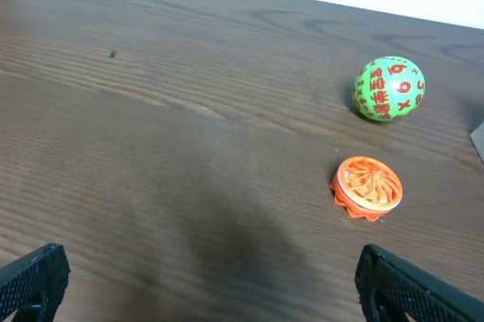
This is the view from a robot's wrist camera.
**Holding the green ball still, which way must the gripper be shifted, right or left as the camera sees it, to end up at the green ball?**
right

**Reading the photo right to left like a line of Arabic text, do you come to the green ball after or before the photo's centre?**
before

**With image rows numbered from the top starting at zero, is the row number of the green ball smaller than that of the orange disc toy?**
yes

